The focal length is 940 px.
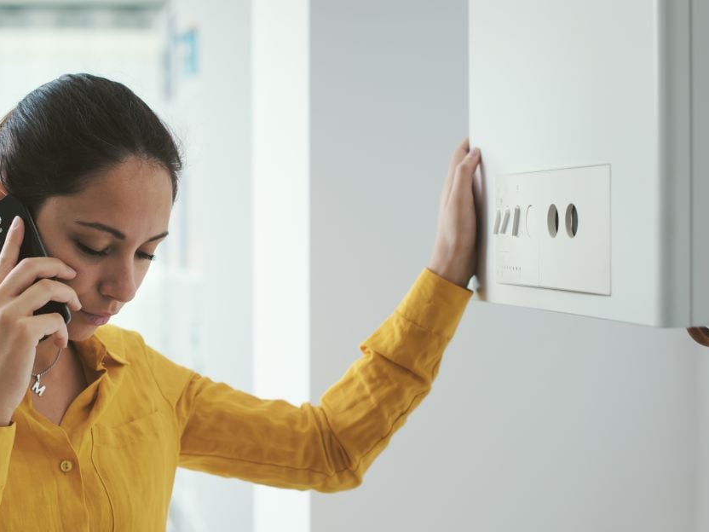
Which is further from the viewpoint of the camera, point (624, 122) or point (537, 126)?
point (537, 126)

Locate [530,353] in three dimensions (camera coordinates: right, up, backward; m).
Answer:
(0.26, -0.13, -1.40)

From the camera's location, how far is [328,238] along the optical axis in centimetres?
136

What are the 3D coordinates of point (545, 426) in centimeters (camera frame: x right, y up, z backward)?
(28, -24, -141)

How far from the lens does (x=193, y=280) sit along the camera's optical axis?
9.64ft

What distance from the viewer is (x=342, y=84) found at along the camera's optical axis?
4.42 ft

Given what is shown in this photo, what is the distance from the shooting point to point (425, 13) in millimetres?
1365

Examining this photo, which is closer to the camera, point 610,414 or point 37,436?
point 37,436

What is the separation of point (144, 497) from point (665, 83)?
2.29 feet

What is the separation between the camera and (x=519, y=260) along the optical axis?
83 centimetres

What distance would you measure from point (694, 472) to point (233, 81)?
4.51ft

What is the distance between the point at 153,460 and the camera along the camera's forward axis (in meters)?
1.04

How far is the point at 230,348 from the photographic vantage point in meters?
2.26

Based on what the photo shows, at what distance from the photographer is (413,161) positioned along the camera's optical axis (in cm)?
138

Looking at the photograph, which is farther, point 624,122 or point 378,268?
point 378,268

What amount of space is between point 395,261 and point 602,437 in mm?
397

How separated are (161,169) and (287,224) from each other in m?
0.54

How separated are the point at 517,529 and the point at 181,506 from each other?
1969mm

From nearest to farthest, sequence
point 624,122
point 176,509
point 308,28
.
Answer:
1. point 624,122
2. point 308,28
3. point 176,509

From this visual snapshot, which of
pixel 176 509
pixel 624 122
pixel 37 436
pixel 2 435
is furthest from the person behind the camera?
pixel 176 509

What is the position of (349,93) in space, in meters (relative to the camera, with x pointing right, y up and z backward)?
(-0.01, 0.25, -1.35)

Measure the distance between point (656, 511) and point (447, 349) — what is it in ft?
1.24

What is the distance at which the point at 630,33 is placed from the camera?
0.65m
